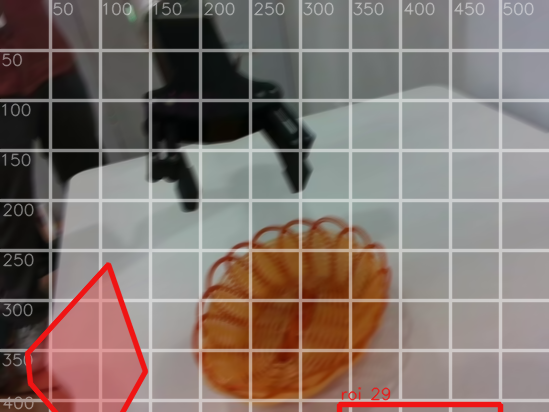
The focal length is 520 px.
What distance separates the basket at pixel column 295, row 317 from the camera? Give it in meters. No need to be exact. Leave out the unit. 0.42
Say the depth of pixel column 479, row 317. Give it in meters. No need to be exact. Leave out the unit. 0.42
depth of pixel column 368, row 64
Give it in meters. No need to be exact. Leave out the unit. 1.29
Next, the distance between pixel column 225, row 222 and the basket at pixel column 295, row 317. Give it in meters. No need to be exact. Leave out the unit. 0.19
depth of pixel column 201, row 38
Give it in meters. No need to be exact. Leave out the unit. 0.37
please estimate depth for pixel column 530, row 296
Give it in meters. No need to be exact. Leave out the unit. 0.43
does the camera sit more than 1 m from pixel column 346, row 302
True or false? false
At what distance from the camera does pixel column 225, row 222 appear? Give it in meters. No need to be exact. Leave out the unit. 0.59
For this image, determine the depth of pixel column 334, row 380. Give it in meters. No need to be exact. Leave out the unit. 0.38
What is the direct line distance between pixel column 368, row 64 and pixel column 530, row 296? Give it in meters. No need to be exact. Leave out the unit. 0.95
